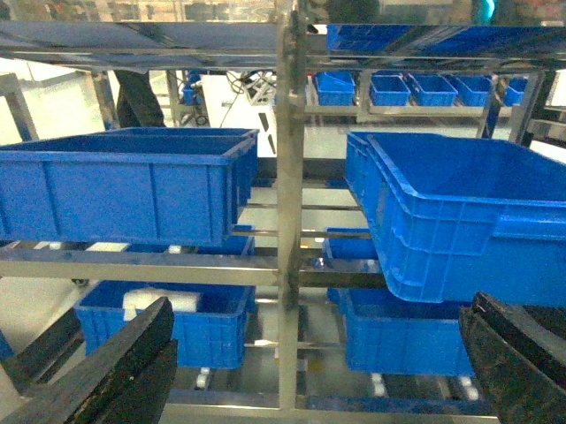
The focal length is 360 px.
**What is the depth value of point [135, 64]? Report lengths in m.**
About 0.916 meters.

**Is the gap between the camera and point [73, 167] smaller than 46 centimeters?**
No.

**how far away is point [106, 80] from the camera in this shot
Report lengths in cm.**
About 113.9 centimeters.

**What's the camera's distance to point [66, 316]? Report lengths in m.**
About 1.035 meters.

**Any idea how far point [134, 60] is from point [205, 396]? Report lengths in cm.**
About 82.1 centimeters.

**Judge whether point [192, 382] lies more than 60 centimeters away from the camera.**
Yes.

